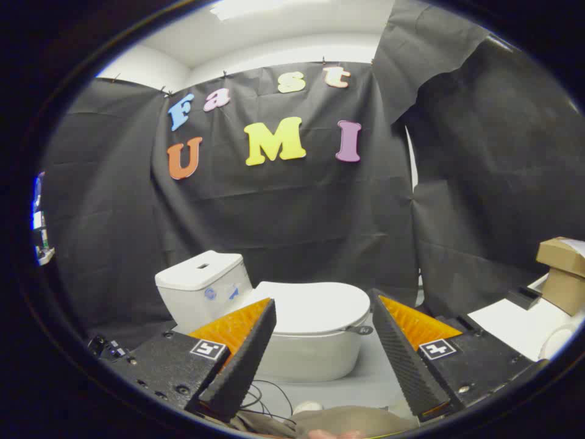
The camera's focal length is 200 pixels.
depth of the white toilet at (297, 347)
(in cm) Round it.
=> Roughly 41 cm
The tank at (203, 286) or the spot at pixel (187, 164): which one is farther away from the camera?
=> The spot at pixel (187, 164)
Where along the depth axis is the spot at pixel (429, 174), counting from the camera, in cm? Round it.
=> Roughly 75 cm
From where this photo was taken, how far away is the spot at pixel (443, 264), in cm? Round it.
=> Roughly 66 cm
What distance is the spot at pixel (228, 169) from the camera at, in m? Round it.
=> Roughly 1.23 m
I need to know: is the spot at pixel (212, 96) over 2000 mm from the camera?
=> No
